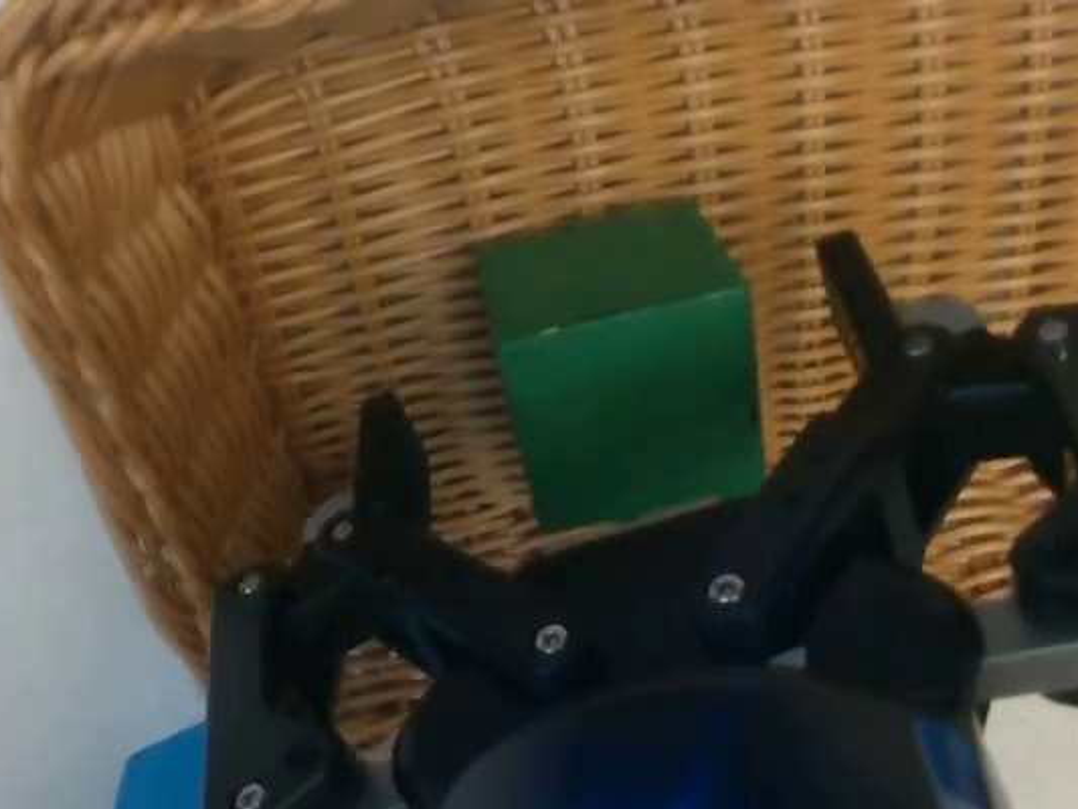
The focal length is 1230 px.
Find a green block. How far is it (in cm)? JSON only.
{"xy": [625, 363], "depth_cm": 24.4}
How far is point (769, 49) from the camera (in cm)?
26.6
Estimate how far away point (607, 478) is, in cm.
25.9
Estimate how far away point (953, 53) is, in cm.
26.8
